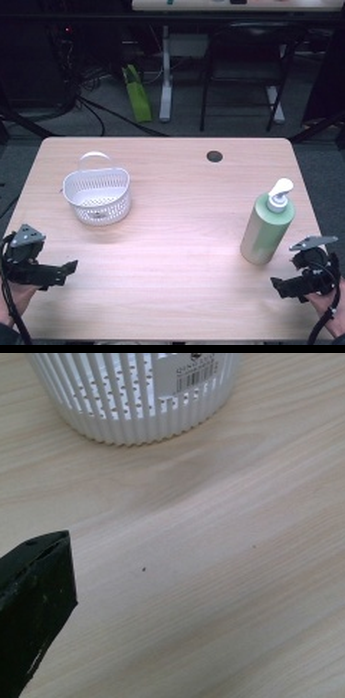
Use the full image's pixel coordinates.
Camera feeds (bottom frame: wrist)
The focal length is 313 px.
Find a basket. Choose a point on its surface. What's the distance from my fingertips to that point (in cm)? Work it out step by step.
Where the fingertips would meet: at (224, 546), depth ≈ 11.4 cm
Basket: at (132, 396), depth ≈ 18.7 cm
Ahead = object depth - fingertip depth = 18.7 - 11.4 = 7.3 cm
Right of the fingertips ≈ -4.9 cm
Down from the fingertips ≈ -8.5 cm
Total distance = √(ahead² + right² + down²) = √(7.3² + (-4.9)² + (-8.5)²) = 12.2 cm
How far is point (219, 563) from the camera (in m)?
0.197
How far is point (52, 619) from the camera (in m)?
0.079
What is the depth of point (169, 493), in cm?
21.7
